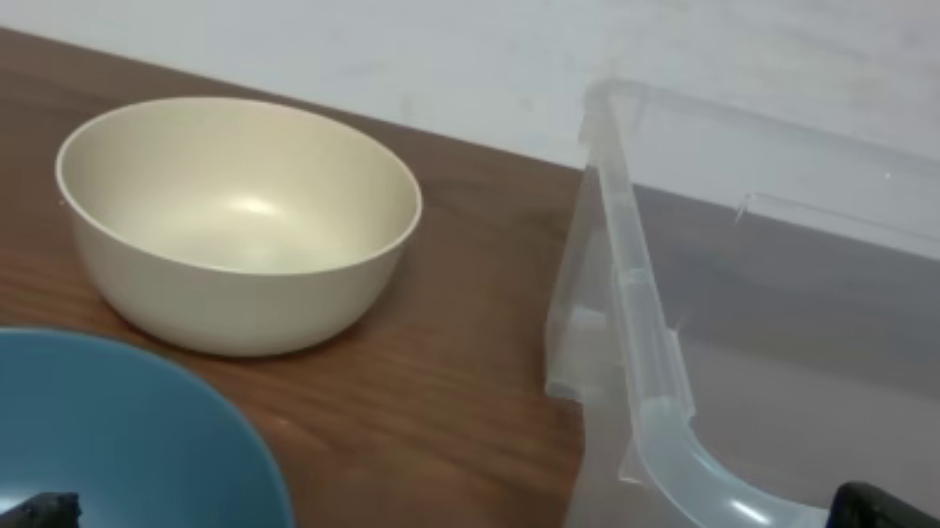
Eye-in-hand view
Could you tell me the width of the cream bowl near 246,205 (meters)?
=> 0.148
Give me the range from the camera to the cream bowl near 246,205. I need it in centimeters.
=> 43.9
